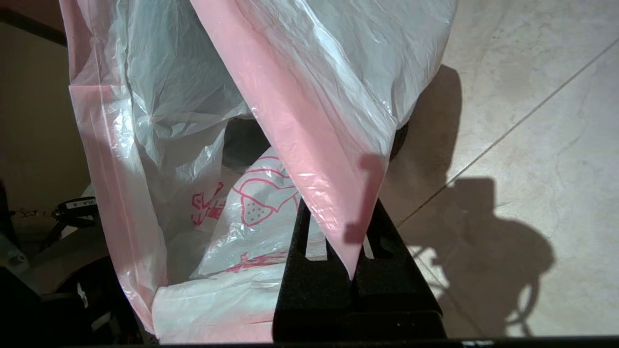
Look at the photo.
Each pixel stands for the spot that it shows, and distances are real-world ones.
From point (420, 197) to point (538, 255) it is 7 inches.
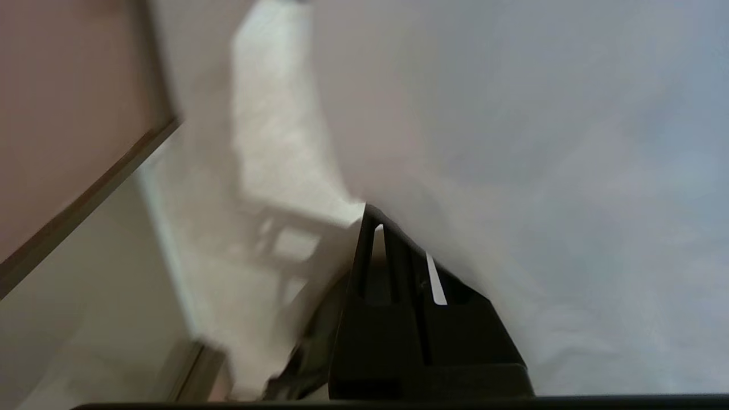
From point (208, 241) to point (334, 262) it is 10 inches.
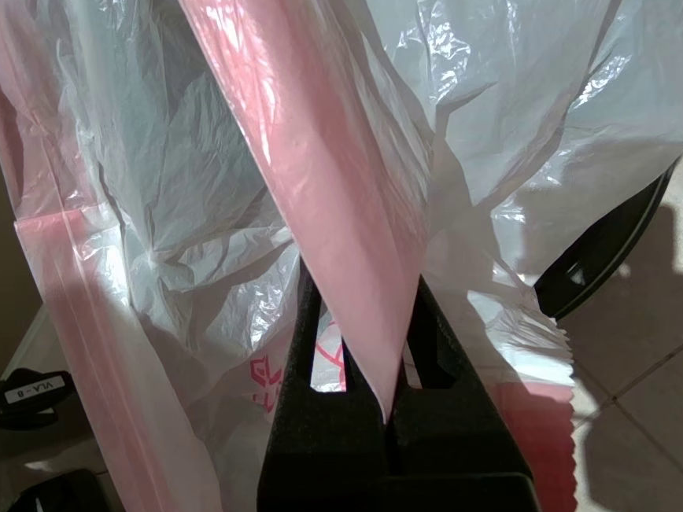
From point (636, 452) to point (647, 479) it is 1 inch.
